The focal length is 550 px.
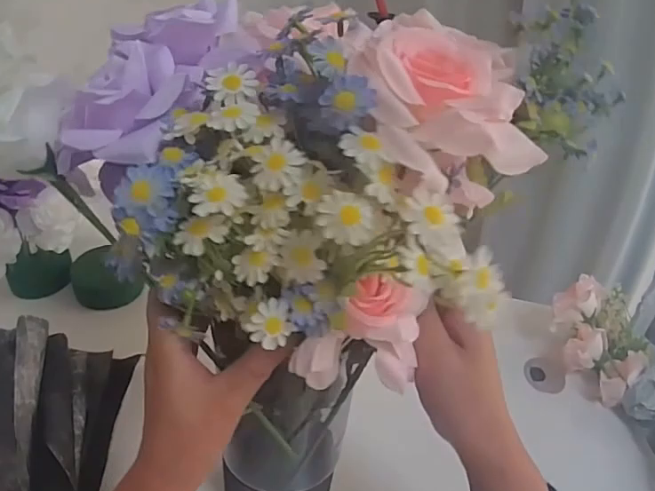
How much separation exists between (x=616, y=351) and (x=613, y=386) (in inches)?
2.56

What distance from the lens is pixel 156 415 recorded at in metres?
0.285

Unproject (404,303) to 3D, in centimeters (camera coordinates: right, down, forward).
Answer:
(4.0, 2.8, 27.9)

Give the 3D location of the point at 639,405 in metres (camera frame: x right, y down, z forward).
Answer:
(0.375, 0.156, 0.543)

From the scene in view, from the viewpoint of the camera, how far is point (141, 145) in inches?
9.05

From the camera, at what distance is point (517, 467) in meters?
0.282

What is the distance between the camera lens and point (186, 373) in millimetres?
283

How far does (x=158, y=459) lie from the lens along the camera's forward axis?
0.282 m

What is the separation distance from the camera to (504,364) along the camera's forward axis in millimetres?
633

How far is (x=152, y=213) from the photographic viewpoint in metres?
0.210

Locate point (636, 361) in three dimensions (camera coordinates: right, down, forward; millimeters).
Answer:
(379, 112, 570)

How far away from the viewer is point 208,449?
28.6 cm

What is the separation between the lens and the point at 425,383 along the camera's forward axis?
0.284 meters
